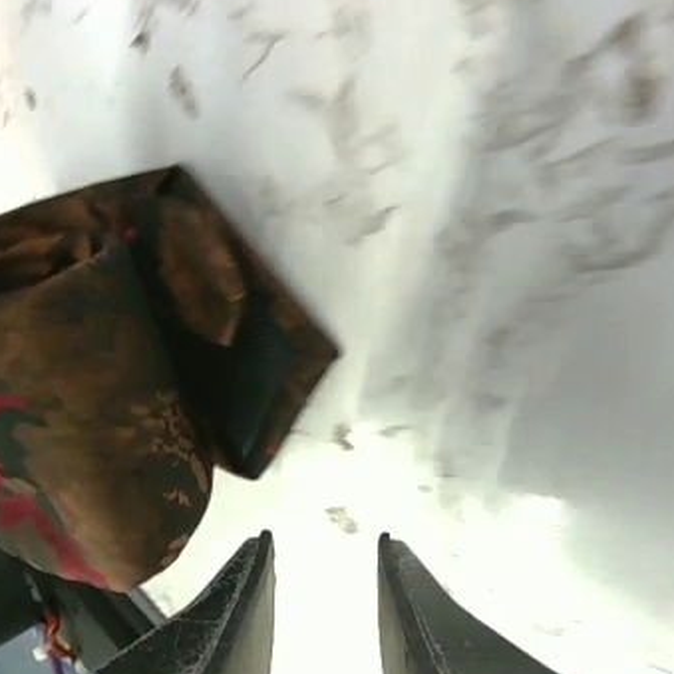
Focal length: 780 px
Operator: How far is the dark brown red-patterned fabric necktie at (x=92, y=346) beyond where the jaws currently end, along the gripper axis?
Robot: Along where the gripper points, the separation between its tips and the dark brown red-patterned fabric necktie at (x=92, y=346) is 32 mm.
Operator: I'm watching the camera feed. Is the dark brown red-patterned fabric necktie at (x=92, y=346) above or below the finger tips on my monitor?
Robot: In the image, the dark brown red-patterned fabric necktie at (x=92, y=346) is above the finger tips.
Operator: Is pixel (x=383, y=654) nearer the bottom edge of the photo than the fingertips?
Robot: Yes.
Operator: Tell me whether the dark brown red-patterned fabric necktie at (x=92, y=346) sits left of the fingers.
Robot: Yes
